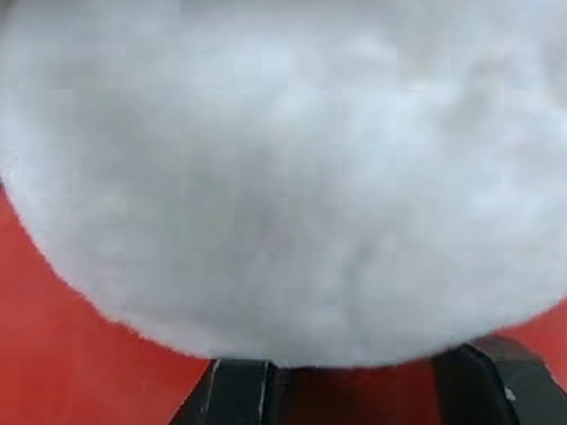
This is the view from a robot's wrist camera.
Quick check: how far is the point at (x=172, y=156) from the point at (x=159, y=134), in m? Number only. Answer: 0.003
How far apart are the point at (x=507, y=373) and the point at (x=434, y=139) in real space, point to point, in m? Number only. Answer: 0.030
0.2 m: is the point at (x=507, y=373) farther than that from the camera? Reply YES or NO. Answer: NO
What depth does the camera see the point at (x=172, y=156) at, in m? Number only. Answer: 0.063
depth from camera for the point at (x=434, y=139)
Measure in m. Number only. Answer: 0.061
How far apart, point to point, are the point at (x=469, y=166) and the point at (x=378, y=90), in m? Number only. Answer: 0.011
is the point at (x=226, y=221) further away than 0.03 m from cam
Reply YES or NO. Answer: YES
